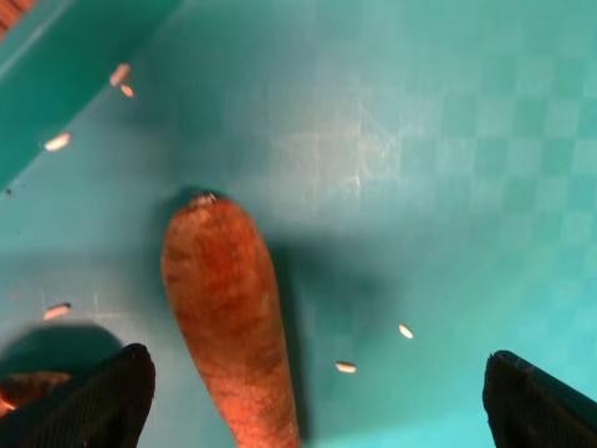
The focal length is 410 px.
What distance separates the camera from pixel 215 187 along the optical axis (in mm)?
115

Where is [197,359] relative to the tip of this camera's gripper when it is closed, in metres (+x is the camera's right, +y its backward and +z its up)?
(-0.031, -0.011, -0.001)

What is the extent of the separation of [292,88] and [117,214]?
2.32 inches

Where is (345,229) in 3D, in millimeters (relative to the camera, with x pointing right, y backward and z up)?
(15, -124, -2)

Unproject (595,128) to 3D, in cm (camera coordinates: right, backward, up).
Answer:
(10.2, -13.1, 3.3)

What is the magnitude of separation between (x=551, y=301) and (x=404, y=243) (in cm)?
6.6

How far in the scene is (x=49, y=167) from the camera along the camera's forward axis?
10.7cm

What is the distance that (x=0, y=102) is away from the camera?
0.306 ft

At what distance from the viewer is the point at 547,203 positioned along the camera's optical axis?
13.5 centimetres

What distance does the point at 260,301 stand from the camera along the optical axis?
0.335 ft

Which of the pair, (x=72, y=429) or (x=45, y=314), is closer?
(x=72, y=429)

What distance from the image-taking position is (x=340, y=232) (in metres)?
0.124

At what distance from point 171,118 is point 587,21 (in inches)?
5.18

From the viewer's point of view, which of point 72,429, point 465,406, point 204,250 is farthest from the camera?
point 465,406

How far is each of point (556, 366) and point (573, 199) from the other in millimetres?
67

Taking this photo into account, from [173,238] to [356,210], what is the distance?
0.054 m

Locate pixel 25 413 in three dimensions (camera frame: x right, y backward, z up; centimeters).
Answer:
(-4.2, -6.4, -2.9)

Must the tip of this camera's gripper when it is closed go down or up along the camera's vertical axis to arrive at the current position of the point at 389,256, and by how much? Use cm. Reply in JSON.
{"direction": "up", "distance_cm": 2.3}

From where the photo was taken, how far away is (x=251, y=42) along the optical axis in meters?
0.108

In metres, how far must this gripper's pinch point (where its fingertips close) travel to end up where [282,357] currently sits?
0.021

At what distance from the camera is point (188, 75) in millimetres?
108

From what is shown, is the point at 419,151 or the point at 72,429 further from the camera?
the point at 419,151

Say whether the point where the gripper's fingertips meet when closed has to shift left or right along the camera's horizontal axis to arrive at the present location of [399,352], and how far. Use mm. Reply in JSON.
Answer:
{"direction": "right", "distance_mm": 31}

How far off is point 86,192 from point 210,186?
32 mm

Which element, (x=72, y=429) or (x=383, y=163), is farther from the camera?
(x=383, y=163)

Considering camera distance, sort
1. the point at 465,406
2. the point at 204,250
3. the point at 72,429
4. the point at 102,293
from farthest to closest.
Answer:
the point at 465,406, the point at 102,293, the point at 204,250, the point at 72,429

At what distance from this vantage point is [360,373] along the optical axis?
0.450 ft
